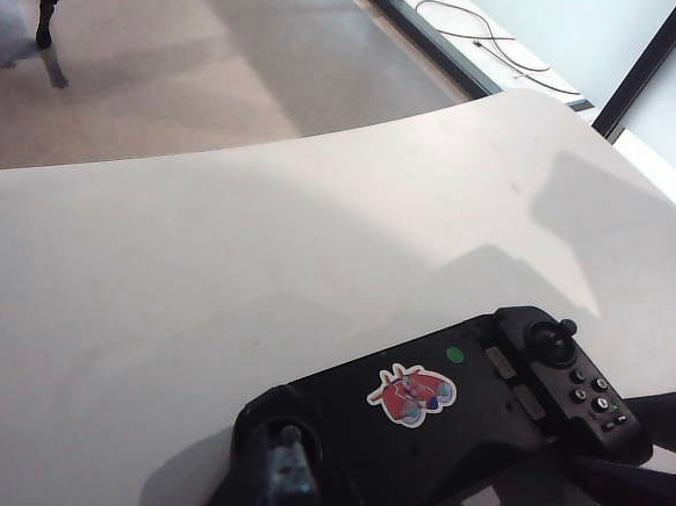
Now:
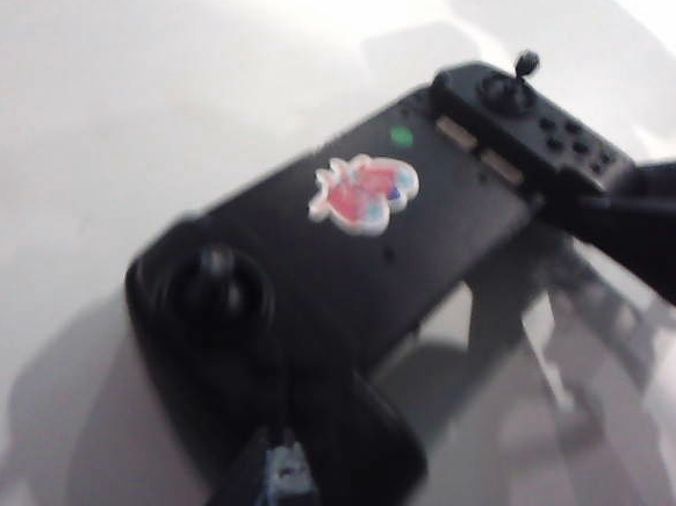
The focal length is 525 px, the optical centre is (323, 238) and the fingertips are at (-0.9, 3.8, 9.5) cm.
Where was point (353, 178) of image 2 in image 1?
[406, 383]
